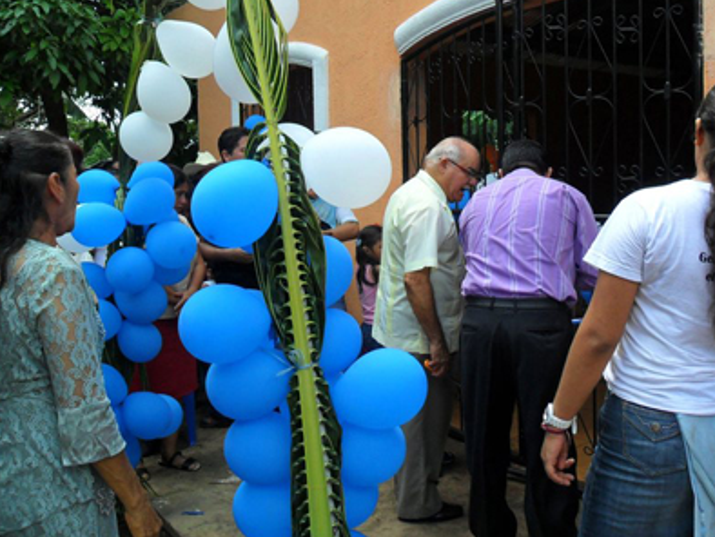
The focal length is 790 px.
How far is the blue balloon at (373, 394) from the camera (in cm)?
210.0
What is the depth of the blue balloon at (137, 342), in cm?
373.0
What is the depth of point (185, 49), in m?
3.105
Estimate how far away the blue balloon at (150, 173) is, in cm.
369.3
